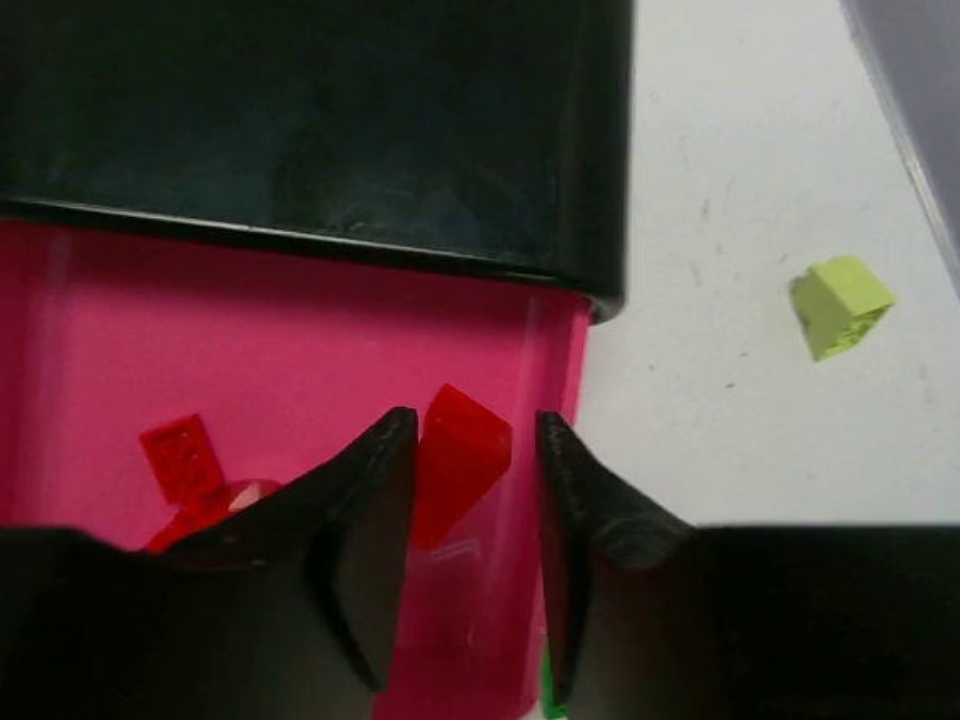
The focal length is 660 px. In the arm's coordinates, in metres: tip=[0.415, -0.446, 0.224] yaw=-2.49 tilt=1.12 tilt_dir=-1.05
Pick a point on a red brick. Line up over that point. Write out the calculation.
Red brick: pixel (469, 470)
Spot straight below the gripper: (473, 424)
Error right in the image ≈ -0.001 m
Error up in the image ≈ -0.011 m
Image right, in the arm's axes = (cos(yaw), sin(yaw)) = (cos(-2.49), sin(-2.49)) = (-0.795, -0.606)
Image up, in the arm's axes = (-sin(yaw), cos(yaw)) = (0.606, -0.795)
Move = error right × image right + error up × image up = -0.001 × (-0.795, -0.606) + (-0.011) × (0.606, -0.795) = (-0.006, 0.009) m
New position = tip + move = (0.415, -0.446) + (-0.006, 0.009) = (0.409, -0.437) m
Length of the move = √((-0.006)² + 0.009²) = 0.011 m
Lined up before the move (within 0.02 m)? 0.011 < 0.02, so yes
